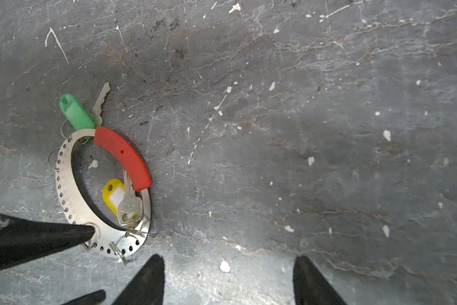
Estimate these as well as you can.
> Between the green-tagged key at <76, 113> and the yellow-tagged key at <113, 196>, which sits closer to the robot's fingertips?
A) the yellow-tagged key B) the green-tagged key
A
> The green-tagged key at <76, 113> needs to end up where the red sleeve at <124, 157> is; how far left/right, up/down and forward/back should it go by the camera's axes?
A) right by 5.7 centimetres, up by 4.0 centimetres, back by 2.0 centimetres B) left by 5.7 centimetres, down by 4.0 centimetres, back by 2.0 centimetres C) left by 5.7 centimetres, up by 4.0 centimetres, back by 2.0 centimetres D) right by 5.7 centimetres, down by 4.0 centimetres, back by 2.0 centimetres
D
